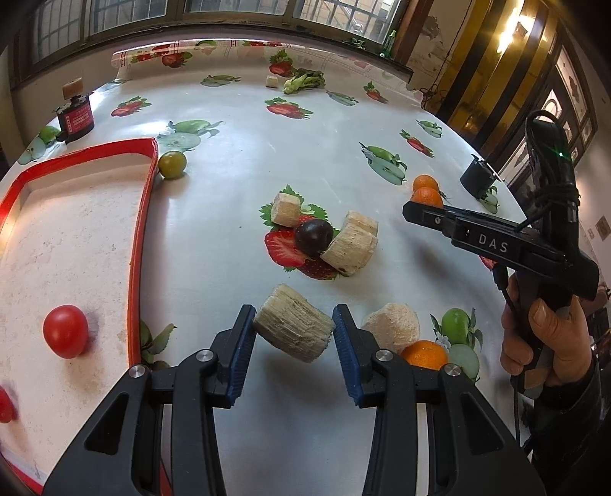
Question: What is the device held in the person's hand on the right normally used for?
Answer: gripping and picking things up

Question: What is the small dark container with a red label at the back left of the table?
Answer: It is a small bottle or jar with a brownish top.

Question: What is the distance between the camera and the red tray at 140,243 in centimeters?
Answer: 13.1

Question: Which is the closer of the two, the point at 421,322 or the beige cylindrical chunk at 292,335?
Answer: beige cylindrical chunk at 292,335

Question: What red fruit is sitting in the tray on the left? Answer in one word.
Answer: tomato

